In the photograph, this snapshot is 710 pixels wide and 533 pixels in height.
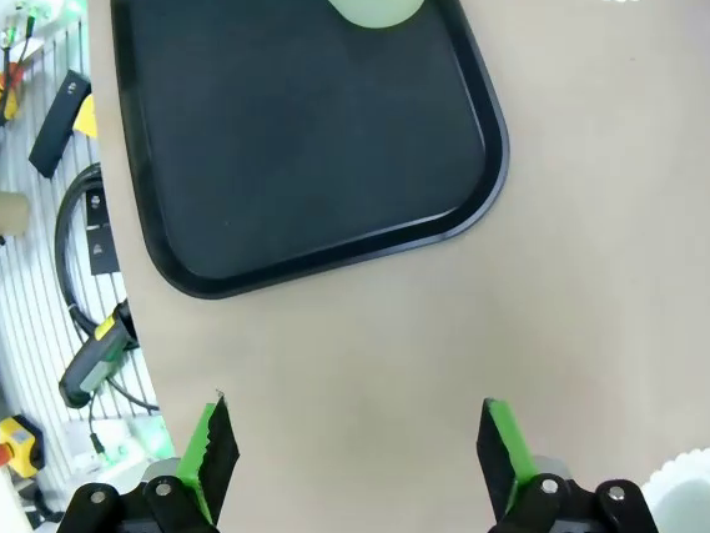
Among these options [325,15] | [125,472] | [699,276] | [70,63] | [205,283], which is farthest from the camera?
[70,63]

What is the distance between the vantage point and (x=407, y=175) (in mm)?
273

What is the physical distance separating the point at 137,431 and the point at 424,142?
49.9 centimetres

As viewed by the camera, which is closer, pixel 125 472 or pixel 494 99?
pixel 494 99

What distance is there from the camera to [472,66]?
0.25 metres

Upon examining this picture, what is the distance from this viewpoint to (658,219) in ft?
0.79

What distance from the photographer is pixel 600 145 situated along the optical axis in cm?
24.8

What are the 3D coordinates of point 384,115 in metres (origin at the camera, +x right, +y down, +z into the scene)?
(0.019, -0.095, 0.274)

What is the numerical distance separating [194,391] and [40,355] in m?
0.42

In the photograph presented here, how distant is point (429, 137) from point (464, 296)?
101 millimetres

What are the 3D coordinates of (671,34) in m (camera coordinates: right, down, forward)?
(0.216, -0.162, 0.226)

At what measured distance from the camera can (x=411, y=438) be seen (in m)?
0.29

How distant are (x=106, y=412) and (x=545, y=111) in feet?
2.04

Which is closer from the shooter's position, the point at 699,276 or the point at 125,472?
the point at 699,276

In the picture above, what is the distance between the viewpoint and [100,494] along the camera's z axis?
8.3cm

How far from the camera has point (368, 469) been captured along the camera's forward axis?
0.997 feet

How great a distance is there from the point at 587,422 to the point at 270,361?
22.5 centimetres

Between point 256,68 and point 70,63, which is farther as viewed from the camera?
point 70,63

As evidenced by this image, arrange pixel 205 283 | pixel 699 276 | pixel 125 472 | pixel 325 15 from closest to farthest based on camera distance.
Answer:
pixel 699 276 < pixel 325 15 < pixel 205 283 < pixel 125 472

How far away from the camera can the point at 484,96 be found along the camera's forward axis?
0.829ft

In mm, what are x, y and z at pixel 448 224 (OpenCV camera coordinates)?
(56, -26, 266)

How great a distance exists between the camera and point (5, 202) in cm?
50.9

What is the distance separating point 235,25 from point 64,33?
17.49 inches
